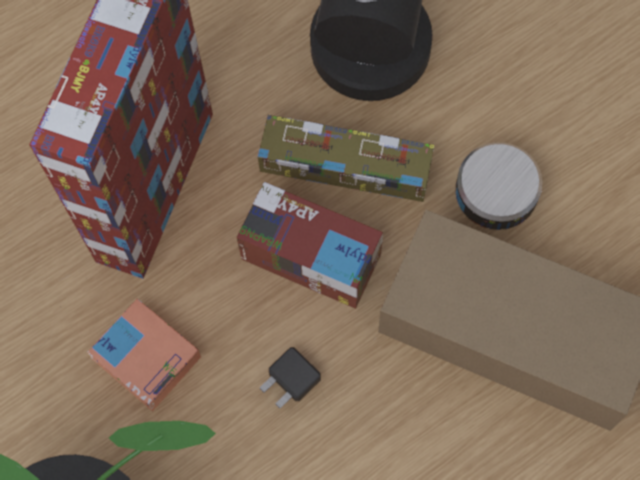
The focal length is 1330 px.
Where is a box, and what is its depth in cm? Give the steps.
Pixel: (517, 320)
Edge pixels: (495, 381), (547, 259)
Apparent span = √((547 − 495)² + (381 − 259)²) = 133 px
Physical span ≈ 12.8 cm
Distance from the camera = focal length × physical span ÷ apparent span = 1330 × 12.8 ÷ 133 = 128.0 cm
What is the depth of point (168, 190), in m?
1.31
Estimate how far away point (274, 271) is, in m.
1.33
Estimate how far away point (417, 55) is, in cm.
137.3
